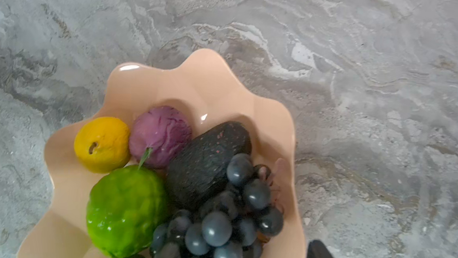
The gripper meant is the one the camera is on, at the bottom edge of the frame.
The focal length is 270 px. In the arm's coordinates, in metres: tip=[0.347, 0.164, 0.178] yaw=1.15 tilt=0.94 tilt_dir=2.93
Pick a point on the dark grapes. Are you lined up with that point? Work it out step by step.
Dark grapes: at (227, 225)
Going straight down, the gripper lands at: (279, 247)
Gap right in the picture ≈ -0.024 m
Gap up in the picture ≈ 0.012 m
Picture right, in the arm's axes = (cos(yaw), sin(yaw)) = (cos(1.15), sin(1.15)) = (0.408, 0.913)
Picture up, in the arm's axes = (-sin(yaw), cos(yaw)) = (-0.913, 0.408)
Move = gap right × picture right + gap up × picture up = -0.024 × (0.408, 0.913) + 0.012 × (-0.913, 0.408) = (-0.021, -0.017) m
New position = tip + move = (0.347, 0.164) + (-0.021, -0.017) = (0.326, 0.147) m
Distance to move = √((-0.021)² + (-0.017)²) = 0.027 m
Lined up (within 0.02 m)? 0.027 ≥ 0.02, so no
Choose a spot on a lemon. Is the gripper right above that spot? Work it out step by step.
Lemon: at (102, 144)
Going straight down, the gripper lands at: (279, 247)
Gap right in the picture ≈ -0.144 m
Gap up in the picture ≈ 0.076 m
Picture right, in the arm's axes = (cos(yaw), sin(yaw)) = (cos(1.15), sin(1.15)) = (0.408, 0.913)
Picture up, in the arm's axes = (-sin(yaw), cos(yaw)) = (-0.913, 0.408)
Move = gap right × picture right + gap up × picture up = -0.144 × (0.408, 0.913) + 0.076 × (-0.913, 0.408) = (-0.128, -0.100) m
New position = tip + move = (0.347, 0.164) + (-0.128, -0.100) = (0.219, 0.064) m
Distance to move = √((-0.128)² + (-0.100)²) = 0.162 m
Lined up (within 0.02 m)? 0.162 ≥ 0.02, so no
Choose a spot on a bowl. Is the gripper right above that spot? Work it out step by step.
Bowl: at (207, 68)
Going straight down, the gripper lands at: (279, 247)
Gap right in the picture ≈ -0.059 m
Gap up in the picture ≈ 0.144 m
Picture right, in the arm's axes = (cos(yaw), sin(yaw)) = (cos(1.15), sin(1.15)) = (0.408, 0.913)
Picture up, in the arm's axes = (-sin(yaw), cos(yaw)) = (-0.913, 0.408)
Move = gap right × picture right + gap up × picture up = -0.059 × (0.408, 0.913) + 0.144 × (-0.913, 0.408) = (-0.156, 0.005) m
New position = tip + move = (0.347, 0.164) + (-0.156, 0.005) = (0.191, 0.169) m
Distance to move = √((-0.156)² + 0.005²) = 0.156 m
Lined up (within 0.02 m)? 0.156 ≥ 0.02, so no
